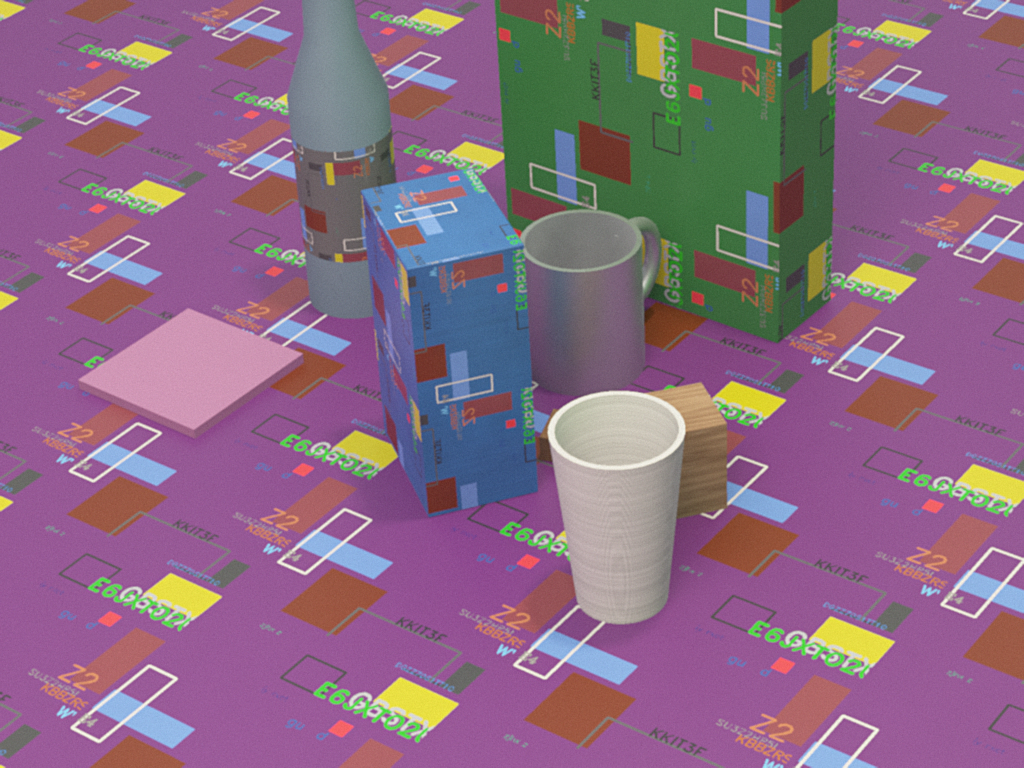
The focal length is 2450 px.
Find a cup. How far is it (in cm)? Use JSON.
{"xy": [619, 500], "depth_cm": 118.3}
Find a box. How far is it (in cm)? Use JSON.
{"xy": [452, 340], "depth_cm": 126.2}
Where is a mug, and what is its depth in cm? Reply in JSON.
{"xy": [588, 304], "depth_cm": 137.3}
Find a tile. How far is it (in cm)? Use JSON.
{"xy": [191, 372], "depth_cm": 143.9}
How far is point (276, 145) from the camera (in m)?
1.68
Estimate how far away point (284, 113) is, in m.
1.72
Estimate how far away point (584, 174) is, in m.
1.48
